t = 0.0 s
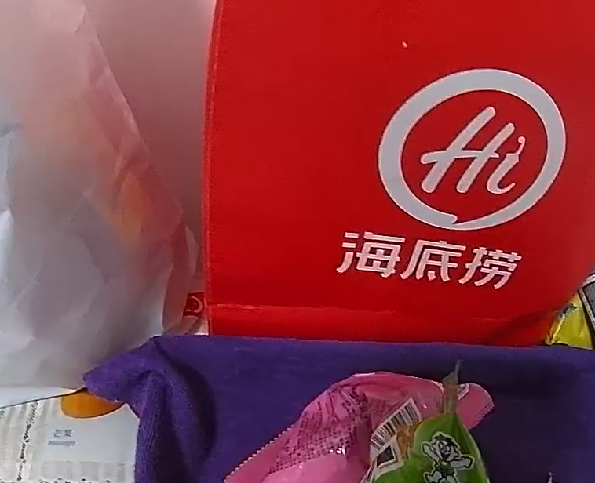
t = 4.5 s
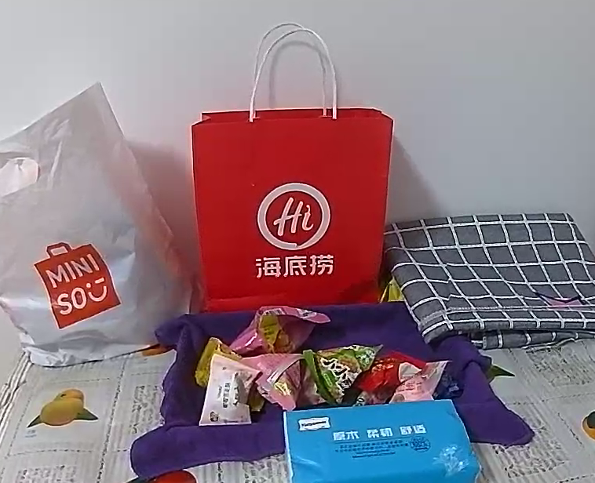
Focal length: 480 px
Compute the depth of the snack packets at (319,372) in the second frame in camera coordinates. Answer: 444 millimetres
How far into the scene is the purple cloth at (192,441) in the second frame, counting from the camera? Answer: 411 millimetres
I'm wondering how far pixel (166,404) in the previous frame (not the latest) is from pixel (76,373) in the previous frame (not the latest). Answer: 58 millimetres
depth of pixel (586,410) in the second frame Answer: 456 millimetres
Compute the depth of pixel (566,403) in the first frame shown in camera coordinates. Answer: 269 millimetres
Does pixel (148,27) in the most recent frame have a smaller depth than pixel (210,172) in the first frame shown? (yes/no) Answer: No
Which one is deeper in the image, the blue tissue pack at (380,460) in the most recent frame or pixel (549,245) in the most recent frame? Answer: Pixel (549,245) in the most recent frame
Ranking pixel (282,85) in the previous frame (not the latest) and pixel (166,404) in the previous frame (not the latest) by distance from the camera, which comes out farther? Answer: Pixel (166,404) in the previous frame (not the latest)
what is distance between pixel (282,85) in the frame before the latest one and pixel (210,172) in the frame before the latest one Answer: 48 millimetres
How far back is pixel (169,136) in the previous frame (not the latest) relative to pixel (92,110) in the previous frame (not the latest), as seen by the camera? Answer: 109 millimetres
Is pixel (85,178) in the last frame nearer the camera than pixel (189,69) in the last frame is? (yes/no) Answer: Yes
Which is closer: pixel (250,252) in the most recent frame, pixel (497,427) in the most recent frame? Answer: Pixel (497,427) in the most recent frame
